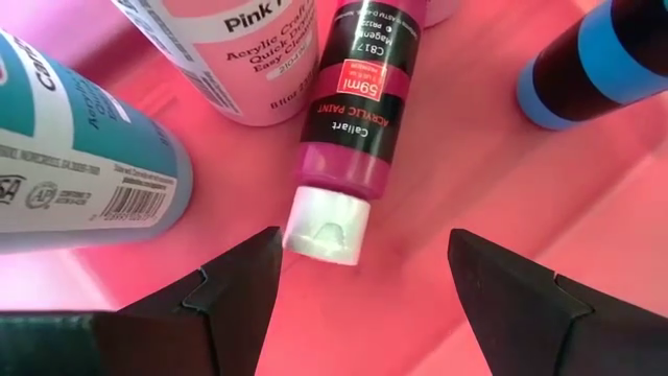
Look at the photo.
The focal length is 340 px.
Question: Suppose each object is pasted where the other one was. Is the magenta bottle at (355, 116) now to the right or left of the teal bottle at (73, 157)?
Answer: left

Question: From the camera's view, which side of the gripper, left or right, is opposite the side the teal bottle at (73, 157) is on?
Answer: right

Question: Is the tray at (491, 157) closer to the right or left edge of the photo?
Answer: right

Question: Suppose a gust pushed the blue bottle at (595, 63) rightward in the camera's view. Would that bring it nearer to the pink bottle at (245, 52) side to side?
Answer: no

Question: If you sort the magenta bottle at (355, 116) and the blue bottle at (595, 63) by negative x ascending, which is at index 0, the blue bottle at (595, 63) or the magenta bottle at (355, 116)?
Answer: the blue bottle

